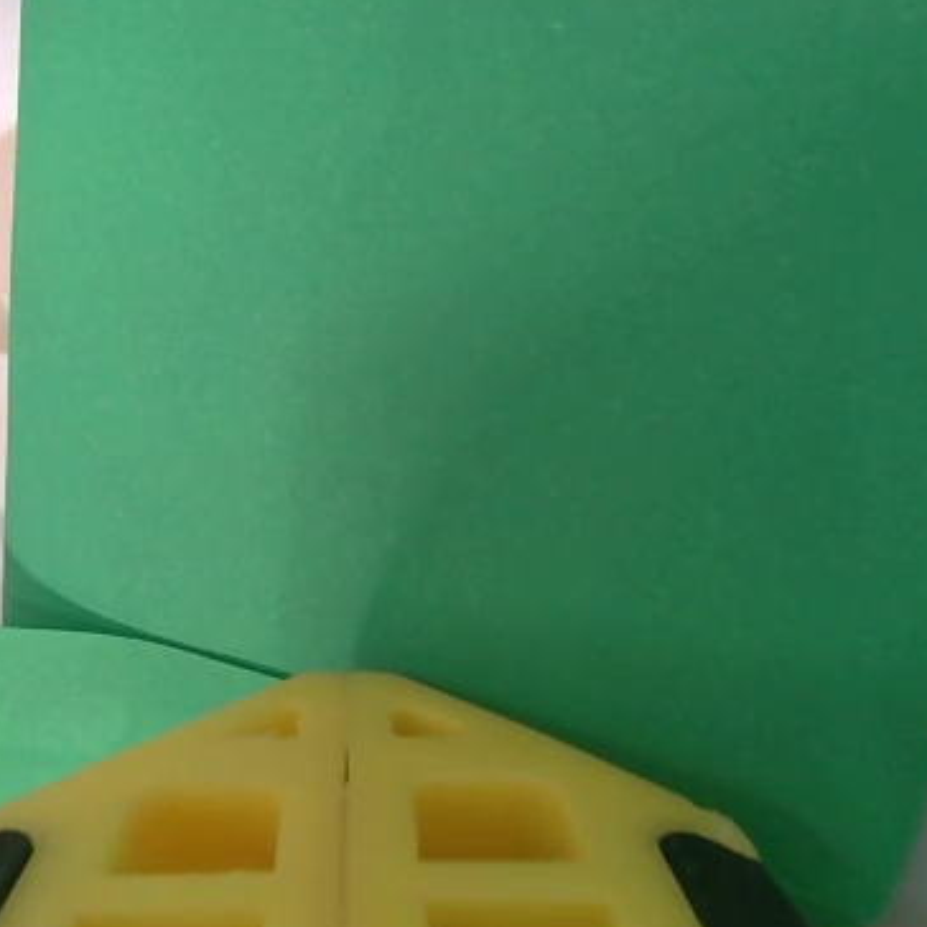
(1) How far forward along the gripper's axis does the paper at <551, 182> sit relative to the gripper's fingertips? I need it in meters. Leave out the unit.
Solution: 0.005
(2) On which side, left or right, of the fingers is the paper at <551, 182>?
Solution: right
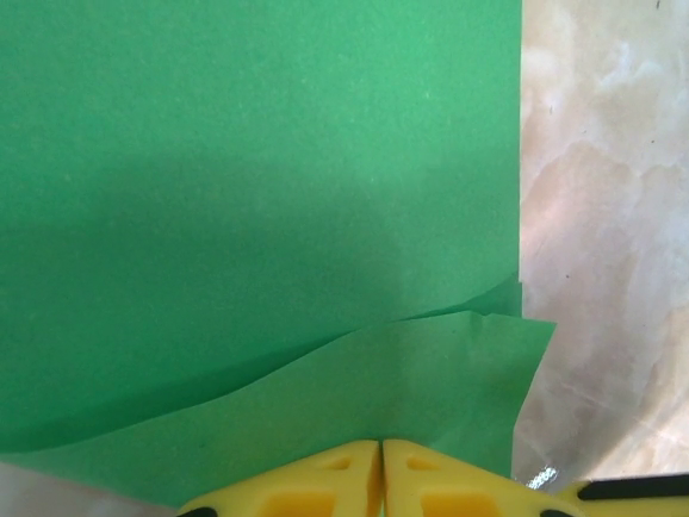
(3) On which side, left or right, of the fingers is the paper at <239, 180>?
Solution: left
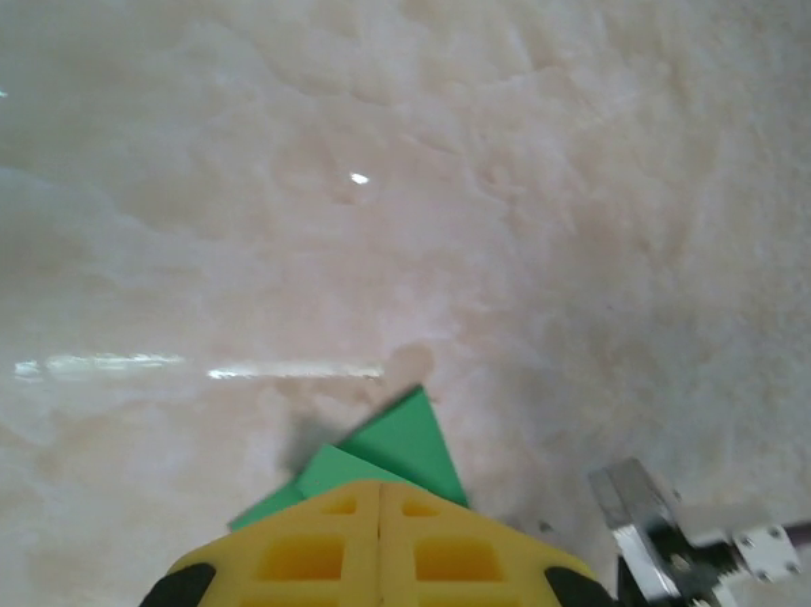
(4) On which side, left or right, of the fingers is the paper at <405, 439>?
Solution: right
